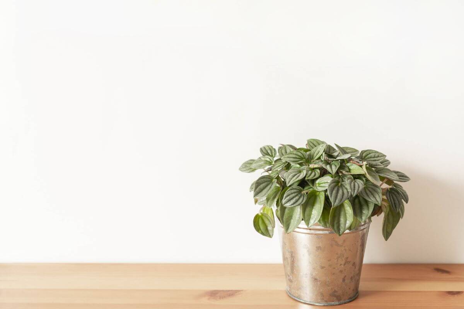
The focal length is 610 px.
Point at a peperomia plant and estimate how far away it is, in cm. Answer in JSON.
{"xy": [325, 187], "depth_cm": 85.0}
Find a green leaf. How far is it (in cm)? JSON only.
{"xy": [341, 218], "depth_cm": 85.3}
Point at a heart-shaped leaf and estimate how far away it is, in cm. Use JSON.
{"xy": [313, 207], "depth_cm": 85.9}
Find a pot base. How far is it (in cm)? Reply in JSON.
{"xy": [323, 303], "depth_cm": 91.4}
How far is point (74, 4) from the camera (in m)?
1.05
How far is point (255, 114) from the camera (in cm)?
105.6
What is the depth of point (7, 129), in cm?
108.0
